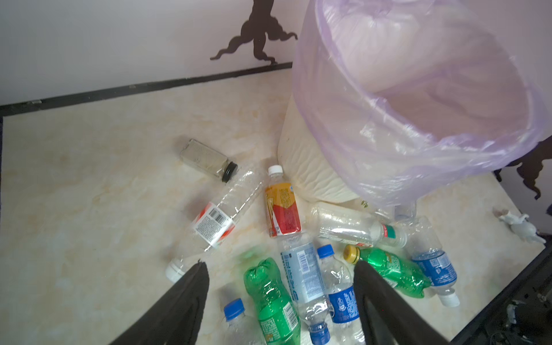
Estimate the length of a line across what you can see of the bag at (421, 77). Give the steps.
Actual span ~ 27.0 cm
Opposite edges: (305, 121), (501, 47)
Span in the image = sqrt((501 - 305)**2 + (121 - 47)**2) = 210 px
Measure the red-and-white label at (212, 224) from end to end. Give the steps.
Actual span ~ 5.7 cm
Opposite edges: (199, 213), (226, 236)
Span in the image = sqrt((226 - 199)**2 + (236 - 213)**2) = 35 px
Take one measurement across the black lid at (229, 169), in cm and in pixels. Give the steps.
Actual span ~ 4.2 cm
Opposite edges: (223, 181), (234, 162)
Span in the image = sqrt((234 - 223)**2 + (181 - 162)**2) = 22 px
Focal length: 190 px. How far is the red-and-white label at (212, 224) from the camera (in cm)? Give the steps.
Depth = focal length * actual span / span in the image = 190 * 5.7 / 35 = 30.9 cm
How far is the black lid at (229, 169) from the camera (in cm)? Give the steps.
Depth = focal length * actual span / span in the image = 190 * 4.2 / 22 = 36.3 cm
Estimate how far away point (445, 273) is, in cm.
37.4
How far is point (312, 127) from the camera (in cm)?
23.9
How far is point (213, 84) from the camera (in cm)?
48.8
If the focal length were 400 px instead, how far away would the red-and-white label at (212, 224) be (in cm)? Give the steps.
Depth = focal length * actual span / span in the image = 400 * 5.7 / 35 = 65.1 cm
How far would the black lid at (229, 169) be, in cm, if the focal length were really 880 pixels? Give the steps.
Depth = focal length * actual span / span in the image = 880 * 4.2 / 22 = 168.0 cm
